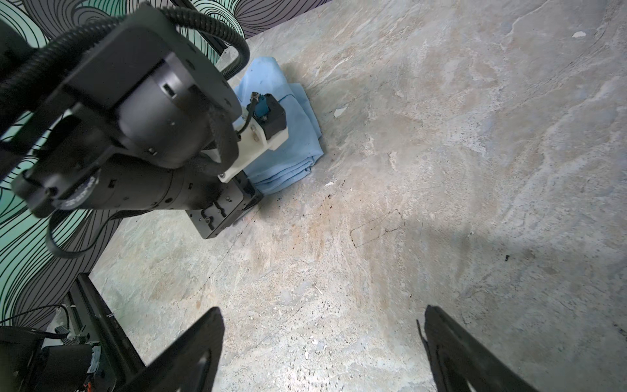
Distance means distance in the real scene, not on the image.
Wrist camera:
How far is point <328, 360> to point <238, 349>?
11.3 centimetres.
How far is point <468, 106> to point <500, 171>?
7.7 centimetres.
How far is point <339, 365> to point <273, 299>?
9.5 centimetres.
